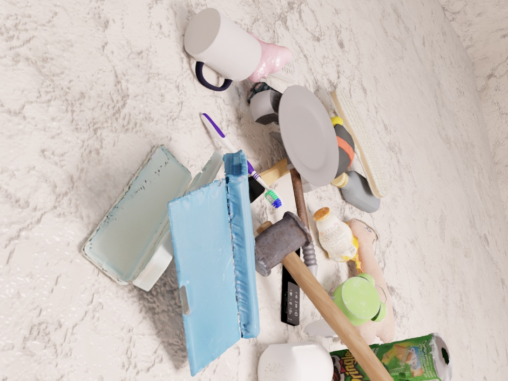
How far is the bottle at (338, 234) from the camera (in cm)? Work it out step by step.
Opposite edges: (320, 208), (348, 260)
Actual span parallel to the image plane ~ 11.3 cm
Span in pixels = sqrt((348 - 320)**2 + (260 - 208)**2) = 59 px
Focal length ~ 500 px
Distance = focal length * actual span / span in pixels = 500 * 11.3 / 59 = 95.8 cm
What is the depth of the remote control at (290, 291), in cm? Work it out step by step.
Opposite edges: (283, 264), (283, 322)
Actual span parallel to the image plane ~ 9.7 cm
Span in pixels = 322 - 264 = 58 px
Distance = focal length * actual span / span in pixels = 500 * 9.7 / 58 = 83.6 cm
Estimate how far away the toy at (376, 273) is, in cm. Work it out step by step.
Opposite edges: (362, 221), (373, 343)
Actual span parallel to the image plane ~ 24.5 cm
Span in pixels = sqrt((373 - 362)**2 + (343 - 221)**2) = 122 px
Distance = focal length * actual span / span in pixels = 500 * 24.5 / 122 = 100.4 cm
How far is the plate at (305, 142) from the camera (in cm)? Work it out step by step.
Opposite edges: (296, 85), (321, 186)
Actual span parallel to the image plane ~ 17.8 cm
Span in pixels = sqrt((321 - 296)**2 + (186 - 85)**2) = 104 px
Distance = focal length * actual span / span in pixels = 500 * 17.8 / 104 = 85.6 cm
